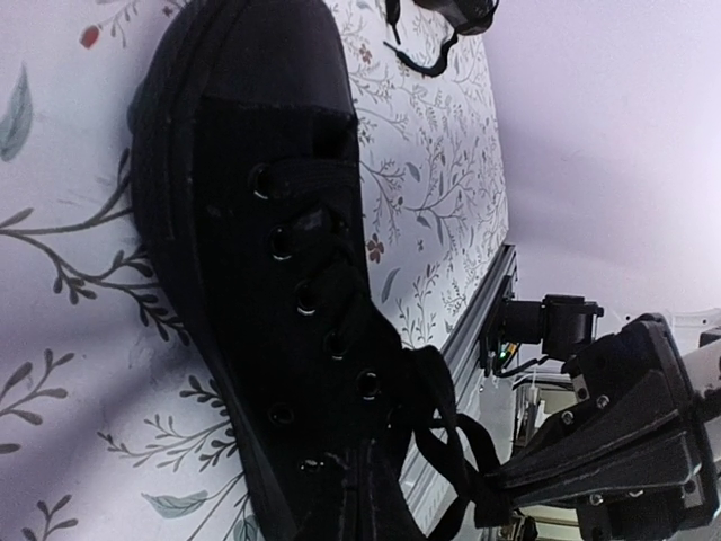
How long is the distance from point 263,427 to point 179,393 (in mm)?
34

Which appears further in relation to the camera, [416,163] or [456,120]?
[456,120]

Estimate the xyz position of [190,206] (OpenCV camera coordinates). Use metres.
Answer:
(-0.039, -0.014, 0.085)

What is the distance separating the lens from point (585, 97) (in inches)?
20.54

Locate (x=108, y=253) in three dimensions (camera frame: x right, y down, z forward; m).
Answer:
(-0.071, -0.003, 0.094)

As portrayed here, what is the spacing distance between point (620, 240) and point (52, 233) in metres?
0.766

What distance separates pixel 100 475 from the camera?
85mm

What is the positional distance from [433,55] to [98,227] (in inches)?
13.06

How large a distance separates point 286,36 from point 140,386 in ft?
0.361

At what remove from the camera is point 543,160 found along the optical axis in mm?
602

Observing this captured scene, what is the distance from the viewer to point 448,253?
34.5 centimetres

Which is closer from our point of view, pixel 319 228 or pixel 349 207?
pixel 319 228

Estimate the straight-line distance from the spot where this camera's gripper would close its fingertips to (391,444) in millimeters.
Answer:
22

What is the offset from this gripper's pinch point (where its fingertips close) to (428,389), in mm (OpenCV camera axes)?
(21, -14, 17)

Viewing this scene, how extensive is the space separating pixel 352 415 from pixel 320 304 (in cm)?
3.5

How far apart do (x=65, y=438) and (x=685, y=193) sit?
0.802 m

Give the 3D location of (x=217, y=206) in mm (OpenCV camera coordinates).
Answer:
(-33, -14, 86)

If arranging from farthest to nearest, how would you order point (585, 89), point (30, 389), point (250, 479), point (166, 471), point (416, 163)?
point (585, 89) > point (416, 163) > point (250, 479) > point (166, 471) > point (30, 389)

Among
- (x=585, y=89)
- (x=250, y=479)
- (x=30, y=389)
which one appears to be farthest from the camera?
(x=585, y=89)

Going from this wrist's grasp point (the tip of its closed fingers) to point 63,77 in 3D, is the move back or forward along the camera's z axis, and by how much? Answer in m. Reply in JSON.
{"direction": "back", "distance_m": 0.017}

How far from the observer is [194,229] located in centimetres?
8.6

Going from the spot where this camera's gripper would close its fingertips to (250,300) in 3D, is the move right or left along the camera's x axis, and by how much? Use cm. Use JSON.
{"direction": "left", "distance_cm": 2.7}

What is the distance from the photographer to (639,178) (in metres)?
0.533

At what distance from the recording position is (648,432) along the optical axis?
100 mm

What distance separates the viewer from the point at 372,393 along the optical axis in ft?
0.361

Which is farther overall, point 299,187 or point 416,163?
point 416,163

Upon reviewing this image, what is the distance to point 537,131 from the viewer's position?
0.585 meters
